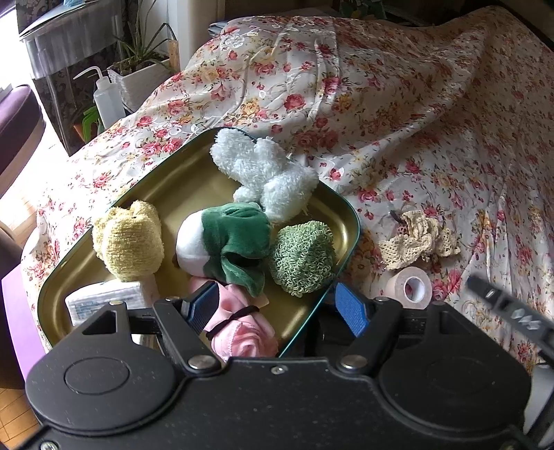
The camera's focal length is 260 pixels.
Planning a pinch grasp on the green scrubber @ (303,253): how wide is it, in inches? My estimate is 2.3 inches.
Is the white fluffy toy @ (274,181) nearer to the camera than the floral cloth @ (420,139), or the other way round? That's the white fluffy toy.
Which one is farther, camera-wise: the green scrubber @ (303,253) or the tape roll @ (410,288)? It's the tape roll.
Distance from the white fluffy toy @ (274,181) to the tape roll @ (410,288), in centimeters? The distance is about 18.2 centimeters.
